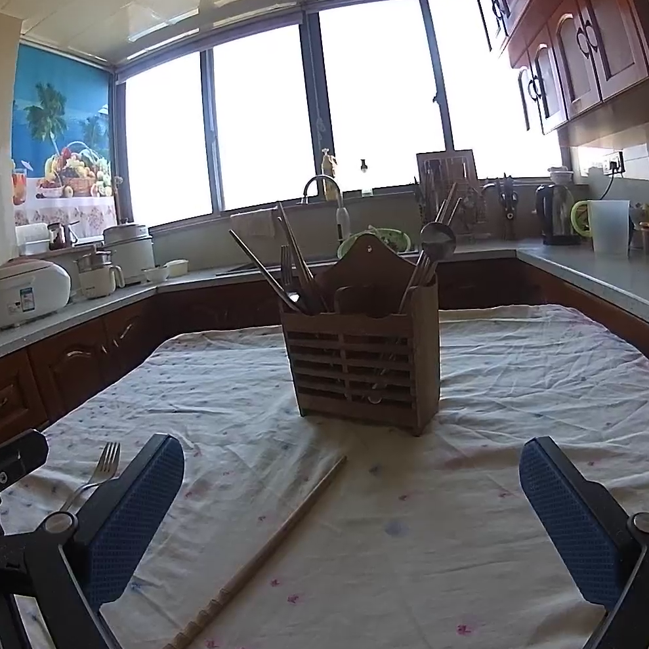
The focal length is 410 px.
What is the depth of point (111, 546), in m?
0.064
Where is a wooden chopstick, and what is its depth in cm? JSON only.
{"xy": [254, 564], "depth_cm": 22.2}
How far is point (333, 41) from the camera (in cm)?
189.4
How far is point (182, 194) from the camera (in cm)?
223.0
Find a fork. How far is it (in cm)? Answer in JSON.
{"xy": [105, 469], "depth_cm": 33.8}
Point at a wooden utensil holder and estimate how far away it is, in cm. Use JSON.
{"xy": [338, 354], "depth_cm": 39.3}
